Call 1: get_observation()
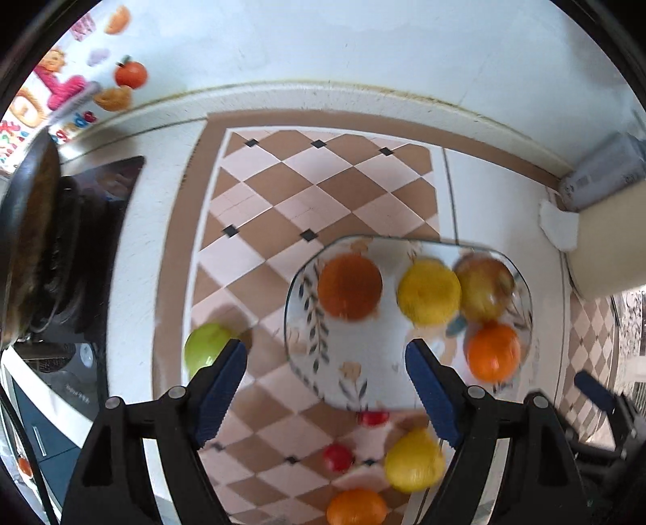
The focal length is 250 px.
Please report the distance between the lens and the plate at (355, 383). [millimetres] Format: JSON {"answer_mm": 214}
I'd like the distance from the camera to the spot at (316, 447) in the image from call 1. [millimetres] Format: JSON {"answer_mm": 212}
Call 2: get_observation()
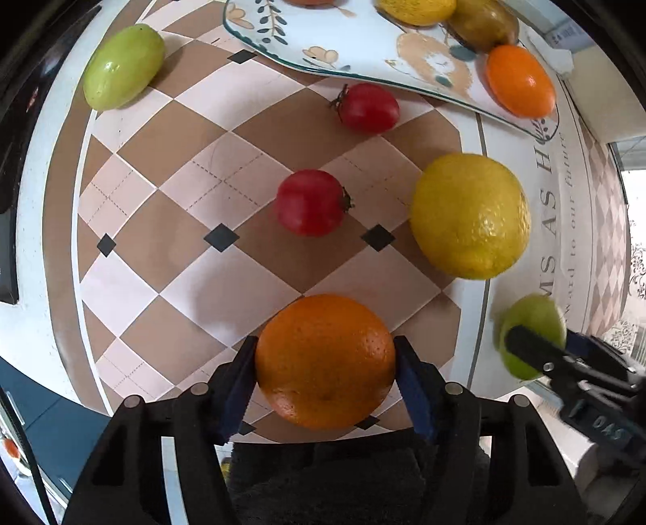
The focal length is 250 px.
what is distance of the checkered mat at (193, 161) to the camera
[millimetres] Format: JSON {"answer_mm": 112}
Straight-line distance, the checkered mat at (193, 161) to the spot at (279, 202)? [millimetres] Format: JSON {"answer_mm": 61}
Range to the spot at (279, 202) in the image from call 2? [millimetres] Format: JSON {"answer_mm": 104}
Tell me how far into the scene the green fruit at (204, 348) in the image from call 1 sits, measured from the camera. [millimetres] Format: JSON {"answer_mm": 181}
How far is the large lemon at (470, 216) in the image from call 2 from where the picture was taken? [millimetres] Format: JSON {"answer_mm": 81}
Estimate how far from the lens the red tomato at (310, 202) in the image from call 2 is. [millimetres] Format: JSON {"answer_mm": 100}
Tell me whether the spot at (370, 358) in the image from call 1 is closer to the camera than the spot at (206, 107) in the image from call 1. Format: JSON {"answer": true}
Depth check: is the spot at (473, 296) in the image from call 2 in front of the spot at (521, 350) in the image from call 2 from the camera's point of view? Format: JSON {"answer": false}
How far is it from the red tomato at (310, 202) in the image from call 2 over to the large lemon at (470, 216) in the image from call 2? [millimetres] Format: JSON {"answer_mm": 64}
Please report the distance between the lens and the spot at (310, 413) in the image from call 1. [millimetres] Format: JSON {"answer_mm": 219}
